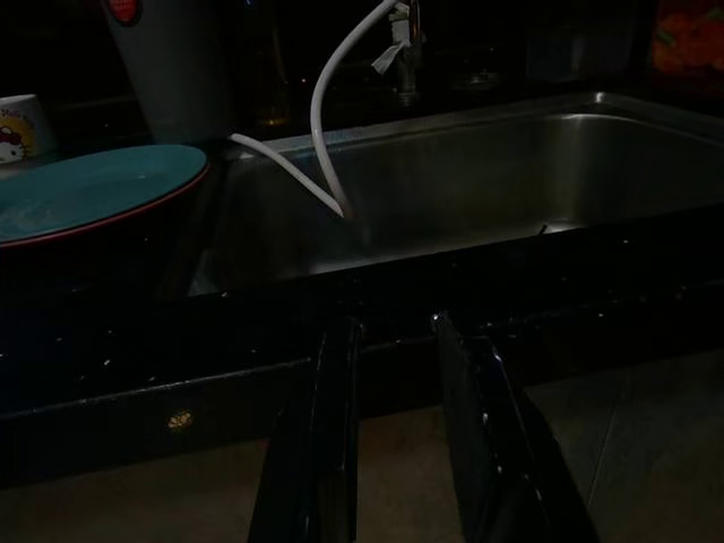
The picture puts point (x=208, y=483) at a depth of 26.8 cm.
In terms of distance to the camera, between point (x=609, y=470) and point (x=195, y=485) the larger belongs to point (x=609, y=470).
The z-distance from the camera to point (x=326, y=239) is 67.0 cm.
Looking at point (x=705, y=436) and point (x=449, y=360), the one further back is point (x=705, y=436).
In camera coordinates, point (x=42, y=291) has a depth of 29.2 cm.
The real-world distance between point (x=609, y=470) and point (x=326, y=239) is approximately 45.6 cm.
